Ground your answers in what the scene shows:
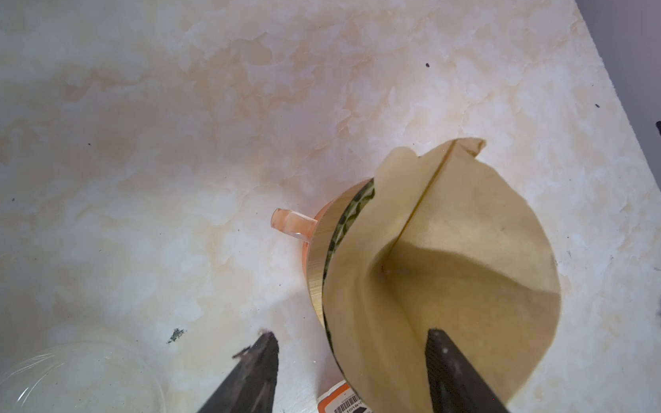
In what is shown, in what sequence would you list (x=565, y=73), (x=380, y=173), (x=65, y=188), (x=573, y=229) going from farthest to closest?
(x=565, y=73), (x=573, y=229), (x=65, y=188), (x=380, y=173)

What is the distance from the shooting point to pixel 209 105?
0.24 metres

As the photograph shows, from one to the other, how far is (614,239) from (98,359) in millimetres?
531

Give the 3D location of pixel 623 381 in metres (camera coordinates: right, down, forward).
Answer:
(0.338, 0.189, 0.284)

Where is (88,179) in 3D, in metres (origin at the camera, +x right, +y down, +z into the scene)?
(-0.188, -0.020, 0.222)

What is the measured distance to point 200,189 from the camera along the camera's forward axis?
0.23 metres

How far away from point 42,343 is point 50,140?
0.457 ft

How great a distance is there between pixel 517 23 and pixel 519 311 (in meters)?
0.36

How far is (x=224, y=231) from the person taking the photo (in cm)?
23.3

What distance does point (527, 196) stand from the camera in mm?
285

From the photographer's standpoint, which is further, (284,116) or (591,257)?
(591,257)

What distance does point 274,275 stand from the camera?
0.24 metres

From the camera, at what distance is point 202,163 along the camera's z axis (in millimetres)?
235

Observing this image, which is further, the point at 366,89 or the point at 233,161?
the point at 366,89

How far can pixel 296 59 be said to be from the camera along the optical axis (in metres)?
0.26

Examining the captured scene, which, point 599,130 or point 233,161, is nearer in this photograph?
point 233,161

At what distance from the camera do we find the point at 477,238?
114 mm

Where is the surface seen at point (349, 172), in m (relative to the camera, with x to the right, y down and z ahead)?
(0.019, -0.031, 0.255)

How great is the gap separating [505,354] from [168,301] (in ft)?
0.76

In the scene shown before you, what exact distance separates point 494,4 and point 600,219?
0.918 feet

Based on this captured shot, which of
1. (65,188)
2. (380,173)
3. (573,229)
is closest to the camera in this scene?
(380,173)

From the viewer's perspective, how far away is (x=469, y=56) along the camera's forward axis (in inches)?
11.38

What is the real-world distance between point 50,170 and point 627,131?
0.62 meters
